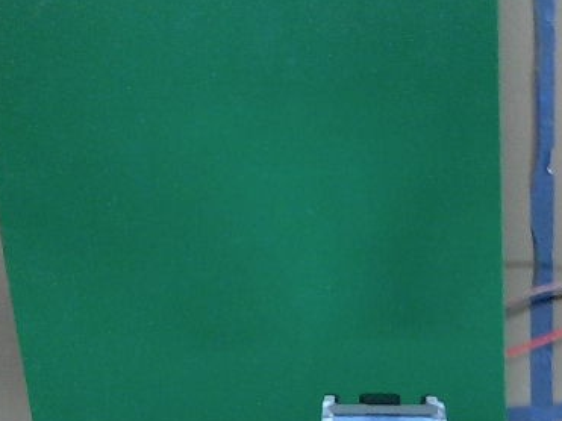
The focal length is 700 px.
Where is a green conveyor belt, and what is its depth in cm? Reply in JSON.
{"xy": [243, 132], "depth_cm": 20.3}
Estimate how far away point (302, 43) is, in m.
0.199
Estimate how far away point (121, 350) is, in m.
0.212
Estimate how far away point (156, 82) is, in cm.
19.7
